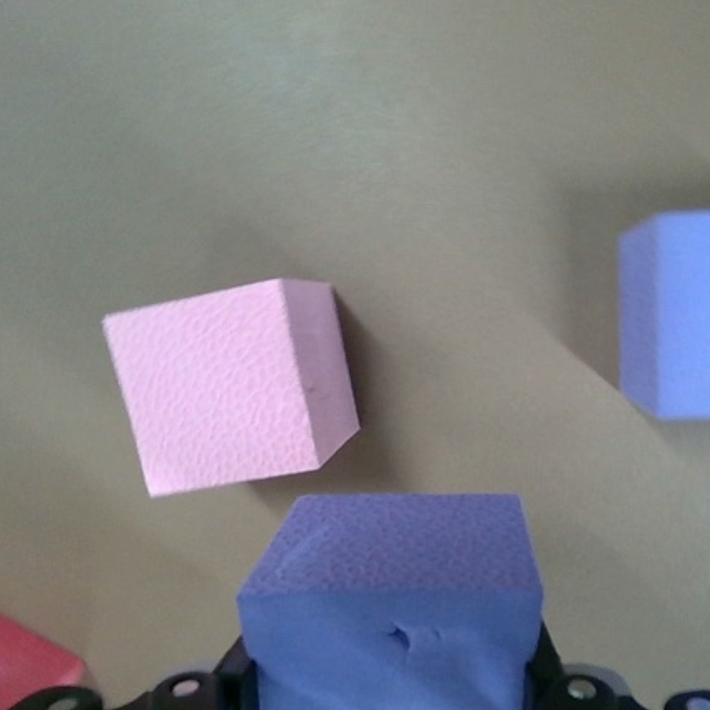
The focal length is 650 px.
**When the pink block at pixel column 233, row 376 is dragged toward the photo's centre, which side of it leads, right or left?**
Right.

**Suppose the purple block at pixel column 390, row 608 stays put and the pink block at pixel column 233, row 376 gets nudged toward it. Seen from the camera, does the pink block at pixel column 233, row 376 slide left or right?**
Right.

